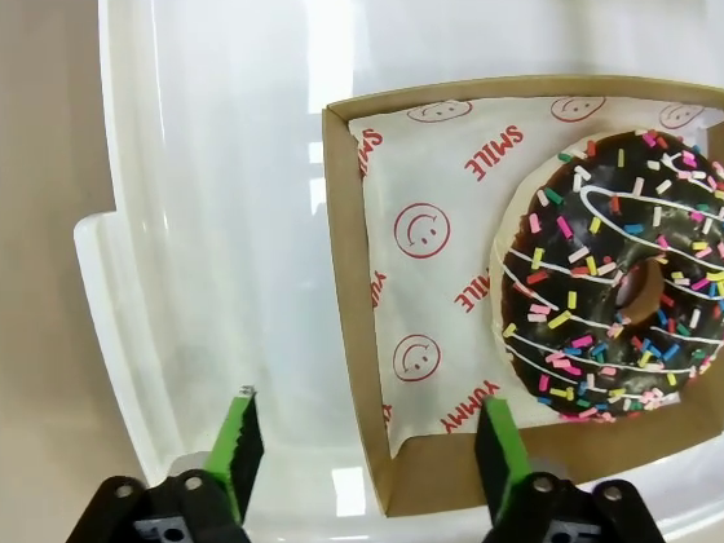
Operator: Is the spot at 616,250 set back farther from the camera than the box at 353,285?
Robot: No
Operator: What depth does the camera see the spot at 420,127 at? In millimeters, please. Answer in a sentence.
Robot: The camera is separated from the spot at 420,127 by 142mm.
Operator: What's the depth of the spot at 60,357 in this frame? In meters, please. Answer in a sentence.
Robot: The camera is separated from the spot at 60,357 by 0.172m.
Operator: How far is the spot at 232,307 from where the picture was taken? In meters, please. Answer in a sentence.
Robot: Relative to the camera, the spot at 232,307 sits at a depth of 0.158m.
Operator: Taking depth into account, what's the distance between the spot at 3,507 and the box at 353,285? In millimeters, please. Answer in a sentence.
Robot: Measured in 3D, the distance from the spot at 3,507 to the box at 353,285 is 272mm.
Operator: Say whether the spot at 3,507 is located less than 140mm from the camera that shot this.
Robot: No
